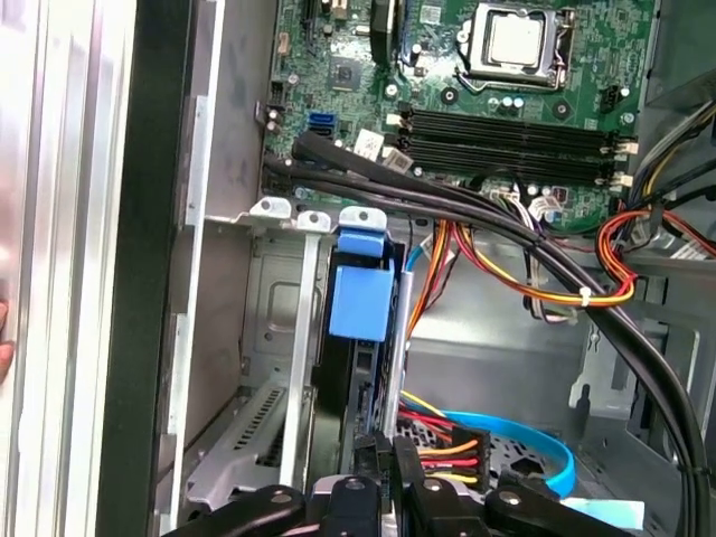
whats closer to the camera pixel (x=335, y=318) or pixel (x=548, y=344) Pixel (x=335, y=318), by the look of it.
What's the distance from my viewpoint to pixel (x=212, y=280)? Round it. About 10 inches from the camera.
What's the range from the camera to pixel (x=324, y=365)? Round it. Approximately 7 inches.
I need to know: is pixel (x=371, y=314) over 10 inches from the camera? No
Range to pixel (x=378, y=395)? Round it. I'd say 7 inches.
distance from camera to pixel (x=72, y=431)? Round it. About 13 inches.
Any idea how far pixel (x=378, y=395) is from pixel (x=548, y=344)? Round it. It comes to 8 inches.
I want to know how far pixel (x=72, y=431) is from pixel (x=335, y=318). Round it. 12 inches
